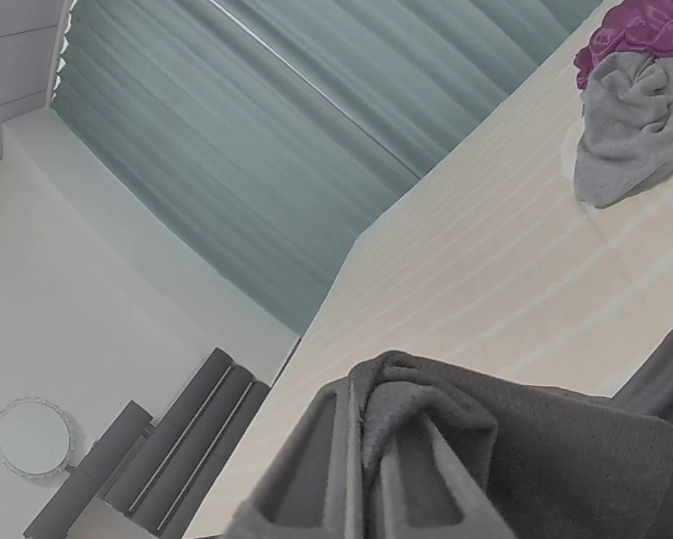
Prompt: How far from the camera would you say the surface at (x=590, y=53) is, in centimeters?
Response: The camera is 41.1 cm from the surface at (x=590, y=53).

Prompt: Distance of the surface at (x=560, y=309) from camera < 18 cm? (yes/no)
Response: no

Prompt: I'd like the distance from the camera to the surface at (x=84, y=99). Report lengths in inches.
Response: 89.3 in or so.

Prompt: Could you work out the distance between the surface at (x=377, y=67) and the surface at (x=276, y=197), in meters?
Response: About 0.989 m apart.

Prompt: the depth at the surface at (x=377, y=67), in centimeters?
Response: Roughly 151.4 cm from the viewpoint.

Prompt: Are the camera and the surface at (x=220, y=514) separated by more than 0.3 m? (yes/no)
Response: yes

